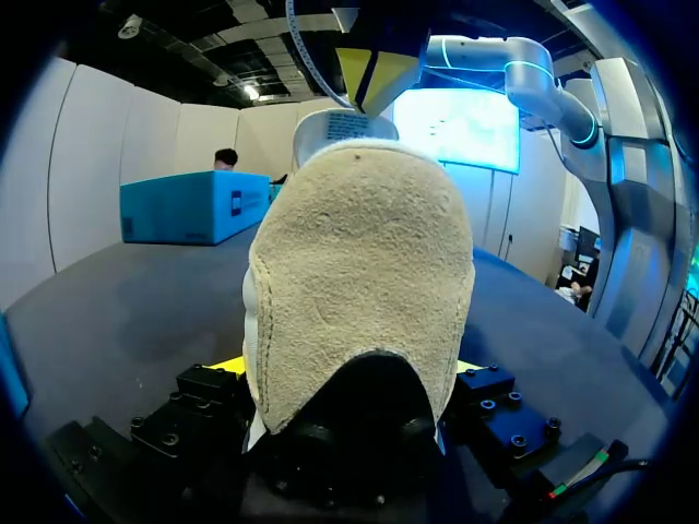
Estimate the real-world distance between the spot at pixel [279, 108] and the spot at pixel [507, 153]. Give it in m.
2.356
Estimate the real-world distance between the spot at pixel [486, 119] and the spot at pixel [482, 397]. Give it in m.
1.858
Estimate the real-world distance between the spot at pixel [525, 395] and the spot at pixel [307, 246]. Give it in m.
0.176
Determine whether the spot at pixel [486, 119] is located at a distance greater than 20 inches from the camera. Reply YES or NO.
YES
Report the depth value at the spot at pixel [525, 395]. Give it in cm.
10.8
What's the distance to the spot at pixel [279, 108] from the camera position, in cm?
211.5
